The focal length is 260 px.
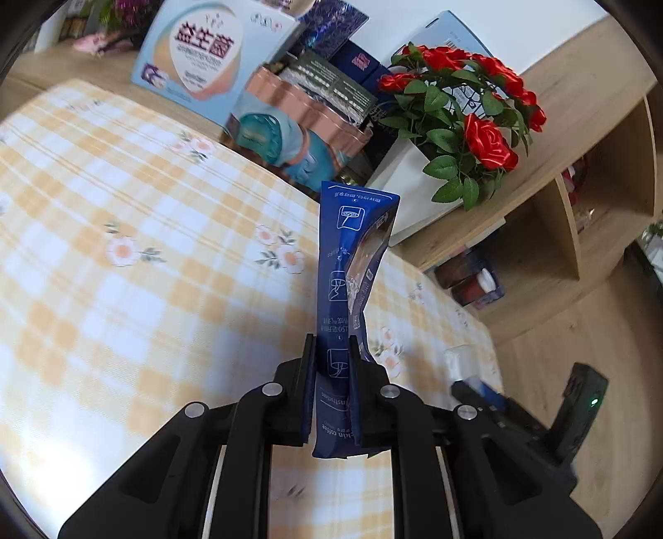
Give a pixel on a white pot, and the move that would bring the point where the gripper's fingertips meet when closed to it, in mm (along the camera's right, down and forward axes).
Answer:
(410, 174), offset (129, -197, 244)

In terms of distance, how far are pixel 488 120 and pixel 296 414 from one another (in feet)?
1.269

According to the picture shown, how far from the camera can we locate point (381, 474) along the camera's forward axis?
0.205 metres

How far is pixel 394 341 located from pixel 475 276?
40.4 centimetres

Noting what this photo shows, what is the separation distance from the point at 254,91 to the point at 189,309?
299mm

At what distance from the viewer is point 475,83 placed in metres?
0.227

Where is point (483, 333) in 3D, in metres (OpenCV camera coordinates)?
(0.434, 0.163, 0.614)

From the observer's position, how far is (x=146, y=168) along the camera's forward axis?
8.18 inches

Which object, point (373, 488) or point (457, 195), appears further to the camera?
point (457, 195)

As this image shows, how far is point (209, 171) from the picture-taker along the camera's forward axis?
0.268 meters

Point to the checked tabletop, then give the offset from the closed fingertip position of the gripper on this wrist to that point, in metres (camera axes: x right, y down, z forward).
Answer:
(145, 248), offset (-0.158, -0.058, 0.046)

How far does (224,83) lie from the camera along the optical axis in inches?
12.25

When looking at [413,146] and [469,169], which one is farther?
[413,146]

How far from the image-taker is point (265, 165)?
0.357 m

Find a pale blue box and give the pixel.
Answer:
(194, 54)

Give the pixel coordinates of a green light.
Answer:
(594, 401)

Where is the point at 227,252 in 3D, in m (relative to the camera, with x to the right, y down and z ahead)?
(-0.099, -0.023, 0.234)

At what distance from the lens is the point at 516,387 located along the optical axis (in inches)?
23.55

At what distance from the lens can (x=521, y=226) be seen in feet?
2.319

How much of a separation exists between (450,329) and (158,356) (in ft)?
1.619

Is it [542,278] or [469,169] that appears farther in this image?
[542,278]

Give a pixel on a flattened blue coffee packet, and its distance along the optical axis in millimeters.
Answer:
(352, 265), 126 millimeters
